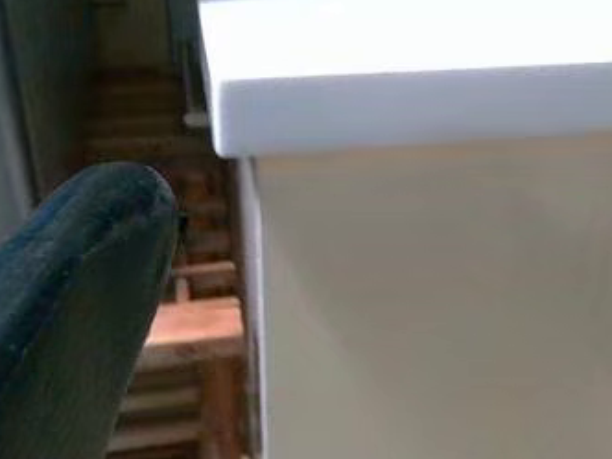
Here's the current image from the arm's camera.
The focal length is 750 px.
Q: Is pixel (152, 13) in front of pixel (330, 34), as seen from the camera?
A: no
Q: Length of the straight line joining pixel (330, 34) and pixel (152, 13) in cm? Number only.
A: 45.1
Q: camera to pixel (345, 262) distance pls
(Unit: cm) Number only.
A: 36.5
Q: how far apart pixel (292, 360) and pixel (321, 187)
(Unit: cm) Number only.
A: 10.2
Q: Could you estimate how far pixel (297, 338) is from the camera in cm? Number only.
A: 38.6
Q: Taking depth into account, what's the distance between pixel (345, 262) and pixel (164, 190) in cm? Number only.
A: 26.9
